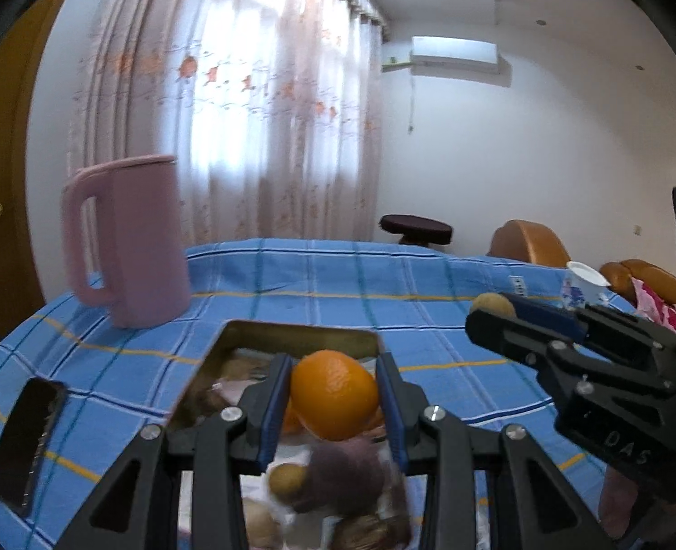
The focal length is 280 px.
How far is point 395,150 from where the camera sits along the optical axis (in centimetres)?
241.5

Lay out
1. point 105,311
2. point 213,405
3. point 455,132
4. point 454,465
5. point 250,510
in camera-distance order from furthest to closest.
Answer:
point 455,132
point 105,311
point 213,405
point 250,510
point 454,465

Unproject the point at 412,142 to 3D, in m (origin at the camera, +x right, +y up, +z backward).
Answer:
(0.697, 1.253, -2.340)

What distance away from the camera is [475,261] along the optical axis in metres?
0.461

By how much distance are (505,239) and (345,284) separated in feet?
5.463

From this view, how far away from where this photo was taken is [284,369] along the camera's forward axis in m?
0.103

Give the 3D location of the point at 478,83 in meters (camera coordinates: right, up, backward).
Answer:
(1.300, 1.788, -1.871)

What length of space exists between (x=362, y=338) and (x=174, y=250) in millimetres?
259

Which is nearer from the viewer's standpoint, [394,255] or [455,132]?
[394,255]

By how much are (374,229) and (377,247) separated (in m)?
2.215

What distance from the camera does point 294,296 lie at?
394 mm

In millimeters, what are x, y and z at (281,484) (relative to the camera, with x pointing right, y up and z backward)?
(-33, -123, -127)

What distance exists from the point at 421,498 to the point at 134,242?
0.374 m

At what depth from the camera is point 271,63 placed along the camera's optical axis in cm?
109.3

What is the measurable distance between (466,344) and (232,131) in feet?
3.971

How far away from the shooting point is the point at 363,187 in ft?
7.539

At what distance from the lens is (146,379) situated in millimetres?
205

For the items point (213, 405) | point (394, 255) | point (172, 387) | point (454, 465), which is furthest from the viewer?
point (394, 255)

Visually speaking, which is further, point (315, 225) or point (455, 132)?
point (455, 132)

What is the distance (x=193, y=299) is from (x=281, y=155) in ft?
3.721

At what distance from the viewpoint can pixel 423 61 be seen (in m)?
1.983

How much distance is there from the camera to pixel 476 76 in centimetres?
185.2

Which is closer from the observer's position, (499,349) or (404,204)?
(499,349)
